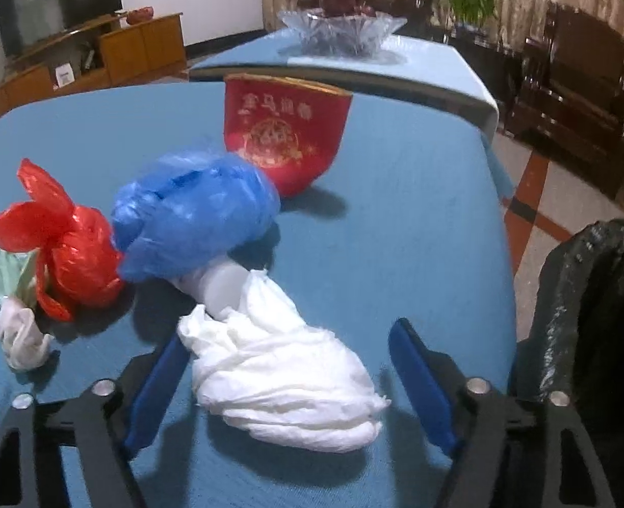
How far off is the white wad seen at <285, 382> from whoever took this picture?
0.087 m
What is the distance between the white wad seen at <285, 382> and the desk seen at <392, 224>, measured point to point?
0.139 m
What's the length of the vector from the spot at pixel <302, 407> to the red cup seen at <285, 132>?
0.167 m
